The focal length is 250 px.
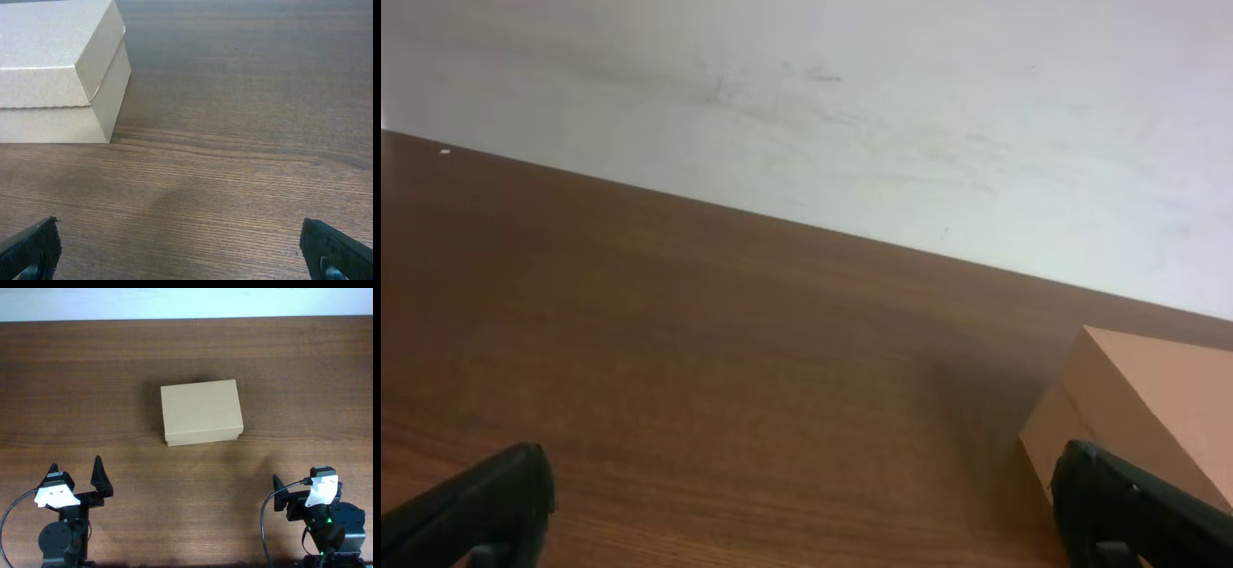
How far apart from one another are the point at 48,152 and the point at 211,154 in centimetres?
18.1

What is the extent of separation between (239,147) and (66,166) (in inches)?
7.25

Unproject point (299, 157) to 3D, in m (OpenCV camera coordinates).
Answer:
(0.114, 0.018, 0.256)

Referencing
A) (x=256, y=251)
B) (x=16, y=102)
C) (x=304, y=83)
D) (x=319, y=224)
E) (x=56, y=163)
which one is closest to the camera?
(x=319, y=224)

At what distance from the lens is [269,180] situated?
241mm

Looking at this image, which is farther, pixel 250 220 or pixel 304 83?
pixel 304 83

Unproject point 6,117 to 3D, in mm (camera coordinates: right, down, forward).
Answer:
(-187, -23, 256)

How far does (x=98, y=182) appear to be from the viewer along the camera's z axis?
250 millimetres

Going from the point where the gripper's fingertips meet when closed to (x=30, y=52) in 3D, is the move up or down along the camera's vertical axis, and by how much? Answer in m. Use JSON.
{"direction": "up", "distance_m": 0.112}

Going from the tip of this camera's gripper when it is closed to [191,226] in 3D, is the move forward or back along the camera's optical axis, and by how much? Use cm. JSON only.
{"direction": "forward", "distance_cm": 12.2}

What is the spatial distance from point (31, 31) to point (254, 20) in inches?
14.07

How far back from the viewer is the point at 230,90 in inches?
12.98

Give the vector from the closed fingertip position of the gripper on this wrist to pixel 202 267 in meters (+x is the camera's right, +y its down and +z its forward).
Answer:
(0.015, 0.064, 0.101)

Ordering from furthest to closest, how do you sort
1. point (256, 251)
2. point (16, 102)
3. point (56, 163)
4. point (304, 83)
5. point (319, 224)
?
1. point (304, 83)
2. point (56, 163)
3. point (16, 102)
4. point (256, 251)
5. point (319, 224)

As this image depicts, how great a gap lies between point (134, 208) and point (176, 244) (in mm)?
51

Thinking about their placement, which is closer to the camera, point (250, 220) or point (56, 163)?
point (250, 220)

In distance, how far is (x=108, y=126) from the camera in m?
0.28

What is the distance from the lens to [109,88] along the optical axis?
0.28 metres

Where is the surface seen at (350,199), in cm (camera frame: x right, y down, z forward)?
(14.6, 5.3, 22.5)

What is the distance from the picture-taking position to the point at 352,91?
12.39 inches

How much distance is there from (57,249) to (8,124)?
0.23 m

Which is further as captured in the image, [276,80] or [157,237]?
[276,80]

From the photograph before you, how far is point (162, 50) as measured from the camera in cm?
40.0

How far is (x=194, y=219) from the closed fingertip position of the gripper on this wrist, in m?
0.13

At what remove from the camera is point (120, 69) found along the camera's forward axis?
0.32 metres

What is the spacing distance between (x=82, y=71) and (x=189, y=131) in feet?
0.42

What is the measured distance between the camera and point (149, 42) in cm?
41.8
